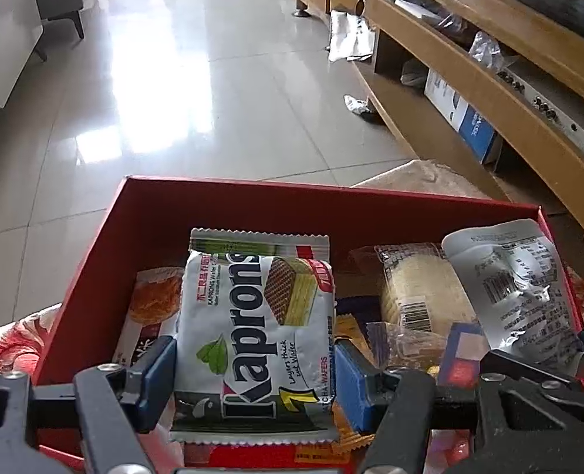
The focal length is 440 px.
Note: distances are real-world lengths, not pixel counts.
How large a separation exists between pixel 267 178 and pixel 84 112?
54.0 centimetres

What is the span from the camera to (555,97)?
1.417ft

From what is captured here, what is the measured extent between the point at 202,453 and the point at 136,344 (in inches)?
2.99

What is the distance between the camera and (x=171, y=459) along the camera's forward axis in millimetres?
180

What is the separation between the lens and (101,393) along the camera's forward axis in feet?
0.283

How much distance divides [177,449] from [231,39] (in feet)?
4.445

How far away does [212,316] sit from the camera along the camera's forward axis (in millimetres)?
146

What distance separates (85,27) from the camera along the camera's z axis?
1457 mm

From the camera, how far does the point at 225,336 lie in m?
0.143

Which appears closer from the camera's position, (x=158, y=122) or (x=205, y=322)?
(x=205, y=322)

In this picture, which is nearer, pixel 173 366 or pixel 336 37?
pixel 173 366

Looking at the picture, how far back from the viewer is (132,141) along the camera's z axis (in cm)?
88.7

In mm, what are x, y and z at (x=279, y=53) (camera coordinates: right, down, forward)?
(-30, -547, 1223)

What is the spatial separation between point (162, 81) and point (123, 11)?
0.820 m

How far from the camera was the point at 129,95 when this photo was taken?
1.035 m

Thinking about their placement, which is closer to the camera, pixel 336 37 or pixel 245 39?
pixel 336 37

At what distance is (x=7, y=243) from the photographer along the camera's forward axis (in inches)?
26.17

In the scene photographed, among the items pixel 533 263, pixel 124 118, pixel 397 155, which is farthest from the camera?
pixel 124 118

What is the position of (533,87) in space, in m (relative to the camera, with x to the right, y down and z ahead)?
(0.294, -0.179, 0.448)

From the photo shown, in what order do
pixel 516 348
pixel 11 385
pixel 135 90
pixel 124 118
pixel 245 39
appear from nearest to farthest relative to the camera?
pixel 11 385 → pixel 516 348 → pixel 124 118 → pixel 135 90 → pixel 245 39

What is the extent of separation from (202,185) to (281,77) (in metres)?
0.929

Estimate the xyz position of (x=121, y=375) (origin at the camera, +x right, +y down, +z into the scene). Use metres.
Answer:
(-0.043, 0.035, 0.101)

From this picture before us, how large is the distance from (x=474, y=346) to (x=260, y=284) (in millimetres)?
104
